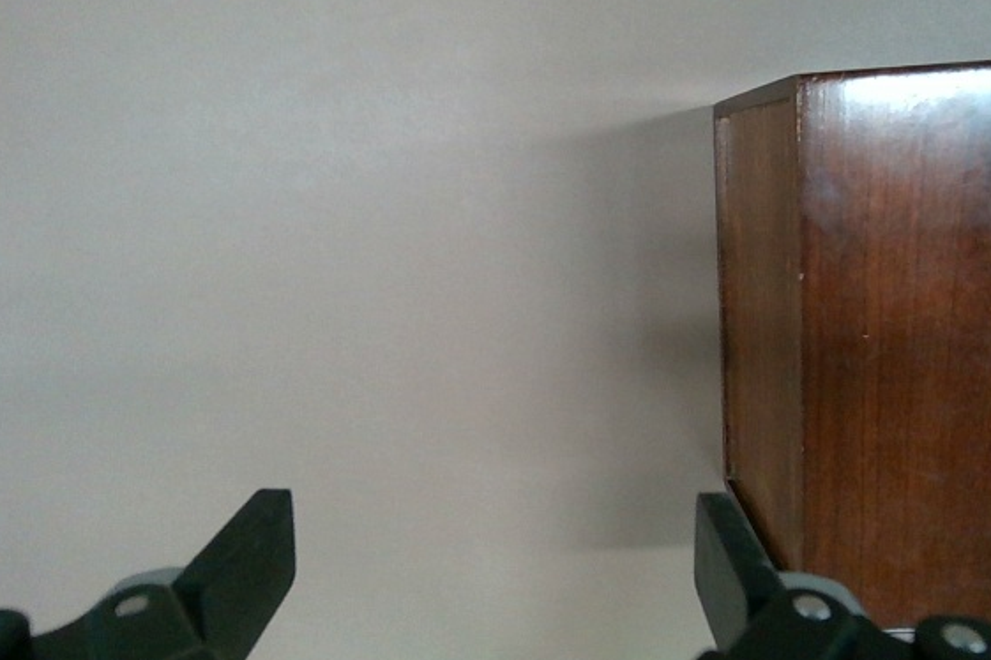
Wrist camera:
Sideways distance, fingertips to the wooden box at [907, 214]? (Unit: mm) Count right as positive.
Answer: +220
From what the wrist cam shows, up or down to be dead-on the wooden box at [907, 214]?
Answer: up
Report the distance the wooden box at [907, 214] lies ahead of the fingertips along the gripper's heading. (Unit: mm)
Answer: 231
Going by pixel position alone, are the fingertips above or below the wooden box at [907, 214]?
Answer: below
